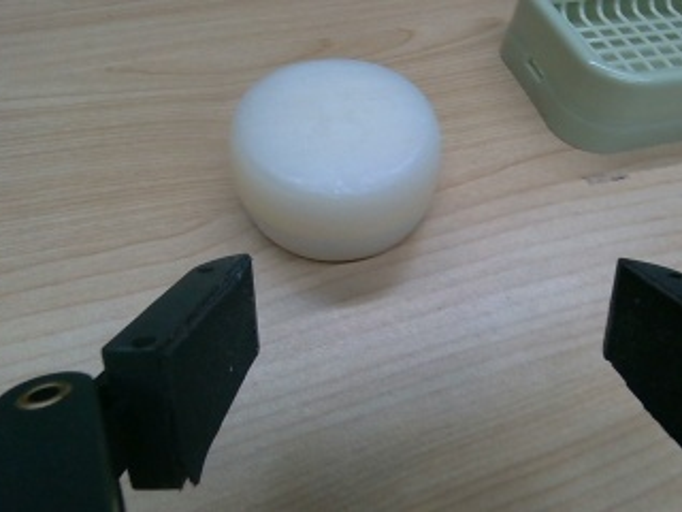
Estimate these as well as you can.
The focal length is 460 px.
Answer: to be horizontally centred in the photo, the pale green tray at [640, 71] moves left.
For the pale green tray at [640, 71] to get to the white round soap at [337, 144], it must be dragged across the image to the left.
